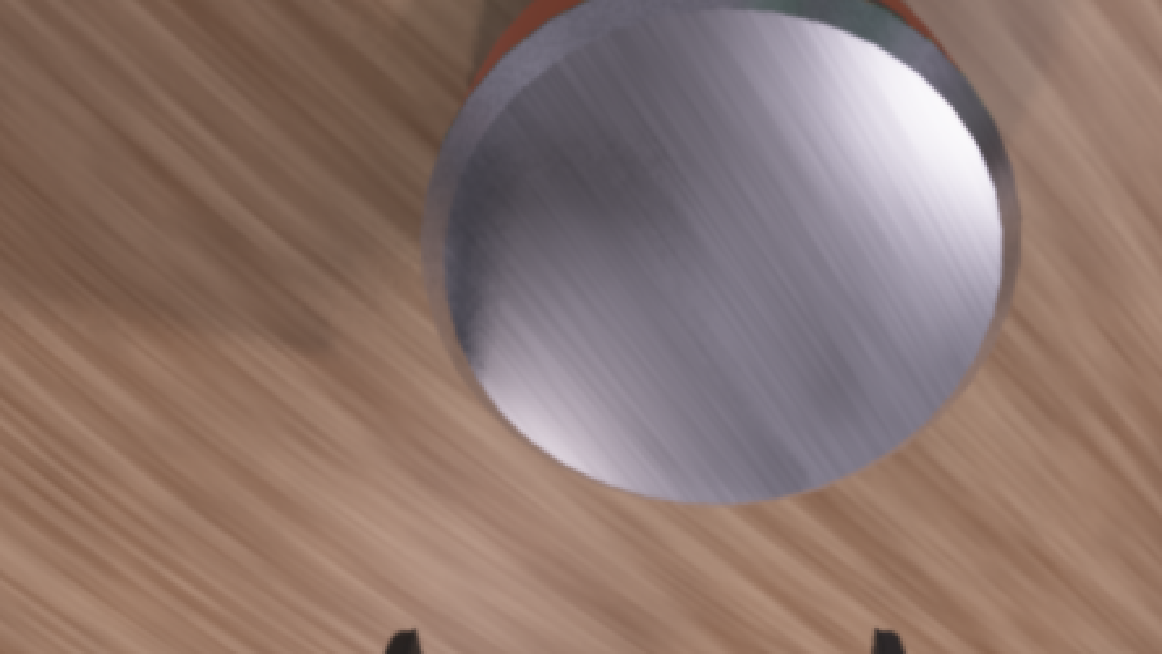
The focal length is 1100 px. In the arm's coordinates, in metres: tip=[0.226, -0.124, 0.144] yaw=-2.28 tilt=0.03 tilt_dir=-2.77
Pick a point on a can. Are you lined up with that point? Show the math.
Can: pixel (721, 223)
Spot straight below the gripper: (648, 398)
Error right in the picture ≈ 0.012 m
Error up in the picture ≈ 0.052 m
Picture right, in the arm's axes = (cos(yaw), sin(yaw)) = (cos(-2.28), sin(-2.28)) = (-0.651, -0.759)
Picture up, in the arm's axes = (-sin(yaw), cos(yaw)) = (0.759, -0.651)
Move = error right × picture right + error up × picture up = 0.012 × (-0.651, -0.759) + 0.052 × (0.759, -0.651) = (0.032, -0.043) m
Goal = tip + move = (0.226, -0.124) + (0.032, -0.043) = (0.258, -0.167) m
Length of the move = √(0.032² + (-0.043)²) = 0.054 m
Lined up (within 0.02 m)? 0.054 ≥ 0.02, so no
